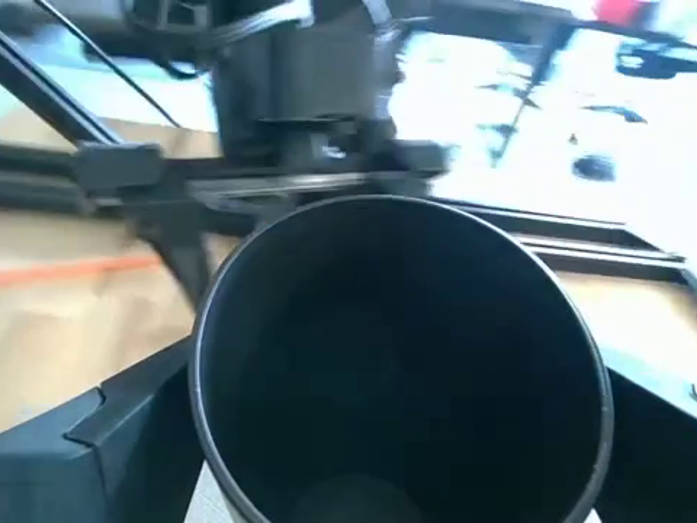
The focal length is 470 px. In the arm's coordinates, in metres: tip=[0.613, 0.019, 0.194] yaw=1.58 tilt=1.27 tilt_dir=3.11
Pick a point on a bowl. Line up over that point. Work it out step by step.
Bowl: at (400, 362)
Where the gripper would land: (349, 469)
Offset right in the picture ≈ 0.008 m
Offset up in the picture ≈ 0.011 m
Picture right, in the arm's axes = (cos(yaw), sin(yaw)) = (cos(1.58), sin(1.58)) = (-0.009, 1.000)
Picture up, in the arm's axes = (-sin(yaw), cos(yaw)) = (-1.000, -0.009)
Move = offset right × picture right + offset up × picture up = 0.008 × (-0.009, 1.000) + 0.011 × (-1.000, -0.009) = (-0.011, 0.008) m
New position = tip + move = (0.613, 0.019) + (-0.011, 0.008) = (0.602, 0.027) m
Length of the move = √((-0.011)² + 0.008²) = 0.014 m
Lined up before the move (within 0.02 m)? 0.014 < 0.02, so yes
